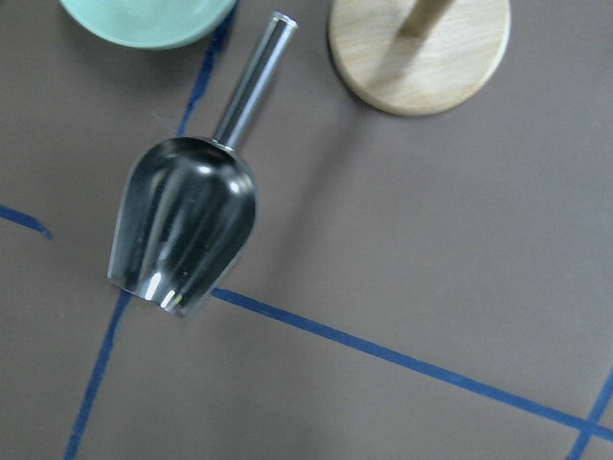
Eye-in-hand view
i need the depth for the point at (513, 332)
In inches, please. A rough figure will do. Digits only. 14
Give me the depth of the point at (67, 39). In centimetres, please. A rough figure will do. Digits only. 35
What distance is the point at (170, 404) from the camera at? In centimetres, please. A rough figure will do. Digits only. 38
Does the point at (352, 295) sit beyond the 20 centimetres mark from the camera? yes
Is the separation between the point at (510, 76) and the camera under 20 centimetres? no
